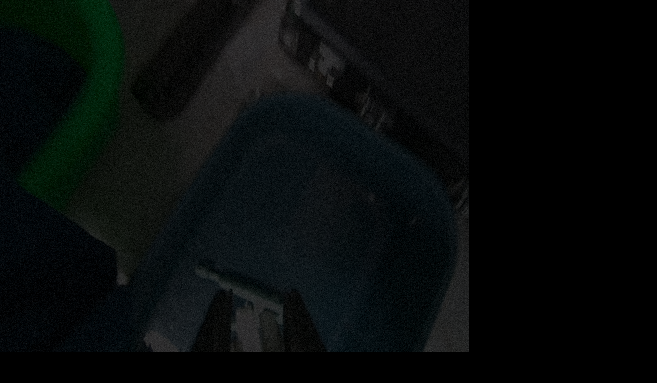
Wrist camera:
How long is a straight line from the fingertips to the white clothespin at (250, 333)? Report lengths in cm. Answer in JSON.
{"answer_cm": 1.9}
